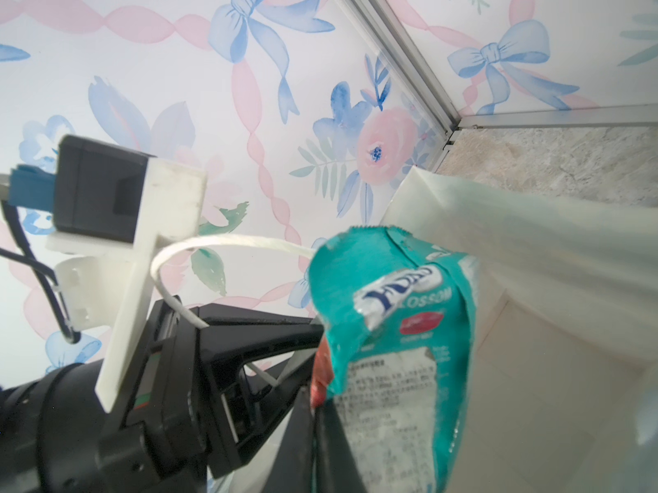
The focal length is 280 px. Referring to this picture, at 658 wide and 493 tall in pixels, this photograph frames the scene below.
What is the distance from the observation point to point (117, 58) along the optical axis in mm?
317

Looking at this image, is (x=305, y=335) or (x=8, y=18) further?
(x=8, y=18)

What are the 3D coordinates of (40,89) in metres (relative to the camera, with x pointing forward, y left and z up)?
(0.290, 0.321, 0.164)

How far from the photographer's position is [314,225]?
51.5 centimetres

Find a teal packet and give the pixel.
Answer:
[394,324]

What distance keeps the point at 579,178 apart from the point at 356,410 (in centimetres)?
41.5

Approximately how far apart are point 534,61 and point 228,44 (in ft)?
1.345

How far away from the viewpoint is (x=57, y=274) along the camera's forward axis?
99 mm

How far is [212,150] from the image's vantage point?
39.6 cm

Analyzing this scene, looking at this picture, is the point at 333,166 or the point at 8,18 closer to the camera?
the point at 8,18

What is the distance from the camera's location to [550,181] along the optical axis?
0.372 meters

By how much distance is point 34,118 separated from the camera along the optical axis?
29.4cm

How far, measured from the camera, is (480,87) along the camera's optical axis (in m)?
0.470

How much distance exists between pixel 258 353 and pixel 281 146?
0.375 metres

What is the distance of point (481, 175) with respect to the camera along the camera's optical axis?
0.448 metres

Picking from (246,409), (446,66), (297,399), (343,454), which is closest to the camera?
(343,454)

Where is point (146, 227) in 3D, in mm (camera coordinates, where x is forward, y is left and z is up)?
(94, 65, 6)

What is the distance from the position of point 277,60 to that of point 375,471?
469mm
